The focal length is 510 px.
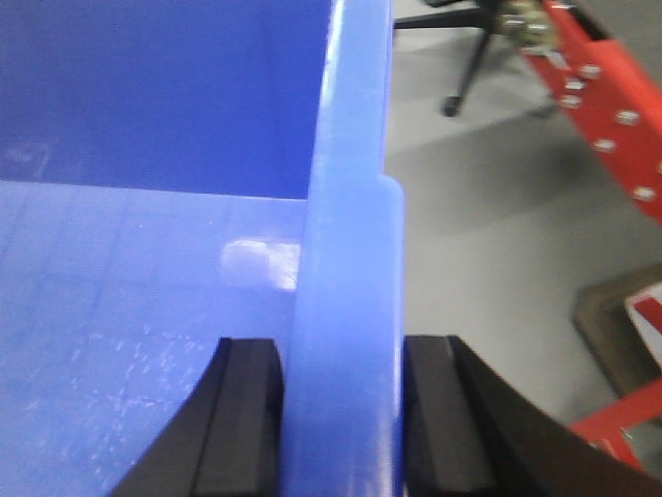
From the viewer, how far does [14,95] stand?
24.8cm

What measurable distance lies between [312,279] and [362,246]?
0.01m

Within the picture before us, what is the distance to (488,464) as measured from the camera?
0.259ft

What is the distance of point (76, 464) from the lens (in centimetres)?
24.5

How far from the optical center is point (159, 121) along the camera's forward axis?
24.1cm

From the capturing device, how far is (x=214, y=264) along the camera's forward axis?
299 mm

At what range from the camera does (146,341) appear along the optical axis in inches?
10.50

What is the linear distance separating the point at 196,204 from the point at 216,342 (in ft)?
0.28

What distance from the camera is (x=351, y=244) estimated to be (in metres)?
0.11

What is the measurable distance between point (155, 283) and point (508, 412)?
24.3 cm

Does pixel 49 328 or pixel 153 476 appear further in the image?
pixel 49 328

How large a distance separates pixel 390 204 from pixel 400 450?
0.169 feet

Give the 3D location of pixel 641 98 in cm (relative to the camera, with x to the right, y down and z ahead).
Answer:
(37.4, -15.7, 62.1)

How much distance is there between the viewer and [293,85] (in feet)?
0.81

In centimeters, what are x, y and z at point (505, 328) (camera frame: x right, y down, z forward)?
(34.5, 20.0, 102.0)

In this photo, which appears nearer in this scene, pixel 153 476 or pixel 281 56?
pixel 153 476

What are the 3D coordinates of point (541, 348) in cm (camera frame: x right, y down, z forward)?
(41.8, 24.0, 102.3)

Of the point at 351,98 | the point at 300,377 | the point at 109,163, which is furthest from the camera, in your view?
the point at 109,163

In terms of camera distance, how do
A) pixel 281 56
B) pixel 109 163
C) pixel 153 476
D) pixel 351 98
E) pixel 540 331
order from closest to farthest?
1. pixel 153 476
2. pixel 351 98
3. pixel 281 56
4. pixel 109 163
5. pixel 540 331

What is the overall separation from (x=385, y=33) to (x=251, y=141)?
11.8 cm

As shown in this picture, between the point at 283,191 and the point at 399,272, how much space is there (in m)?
0.21

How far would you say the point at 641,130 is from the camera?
62.0 centimetres
